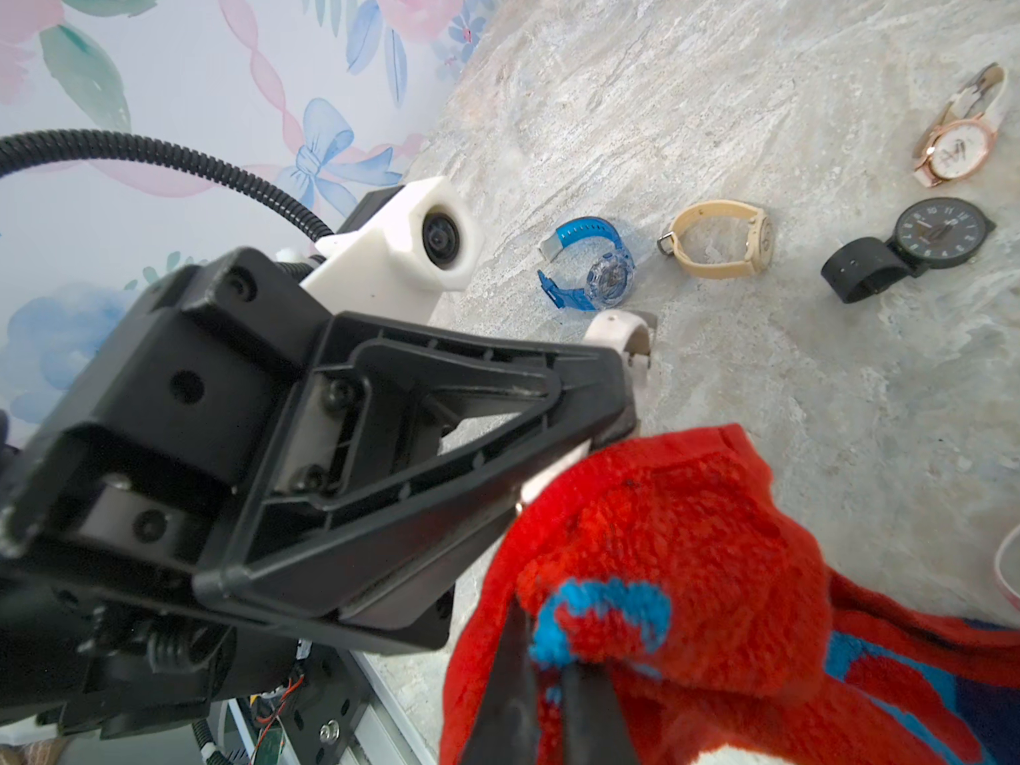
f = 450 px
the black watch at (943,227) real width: 3.2 cm
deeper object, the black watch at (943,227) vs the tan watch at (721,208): the tan watch
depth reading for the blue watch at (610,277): 32.4 cm
